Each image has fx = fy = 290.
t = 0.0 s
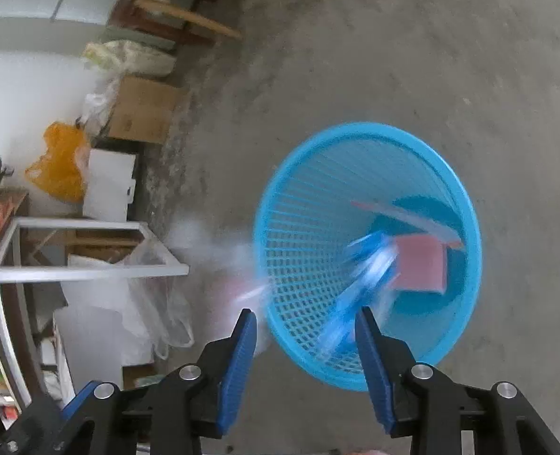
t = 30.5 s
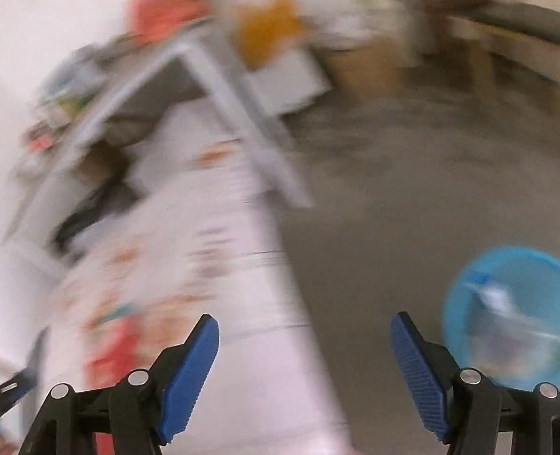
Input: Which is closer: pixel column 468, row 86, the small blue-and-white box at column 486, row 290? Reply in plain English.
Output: The small blue-and-white box at column 486, row 290 is the nearer one.
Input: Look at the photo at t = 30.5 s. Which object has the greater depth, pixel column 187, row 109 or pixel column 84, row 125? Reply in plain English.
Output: That's pixel column 187, row 109.
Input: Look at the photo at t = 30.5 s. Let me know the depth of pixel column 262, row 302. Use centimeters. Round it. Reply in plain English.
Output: It's roughly 29 cm from the lens.
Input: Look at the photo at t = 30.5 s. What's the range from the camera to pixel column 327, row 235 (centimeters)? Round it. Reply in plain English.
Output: The depth is 92 cm.
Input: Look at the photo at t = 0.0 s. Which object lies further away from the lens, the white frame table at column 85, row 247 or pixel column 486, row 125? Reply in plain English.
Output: The white frame table at column 85, row 247 is further.
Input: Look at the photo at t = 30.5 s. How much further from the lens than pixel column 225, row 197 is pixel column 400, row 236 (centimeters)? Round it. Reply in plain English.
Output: About 32 cm.
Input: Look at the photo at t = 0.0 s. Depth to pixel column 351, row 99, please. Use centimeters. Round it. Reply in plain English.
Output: Roughly 50 cm.
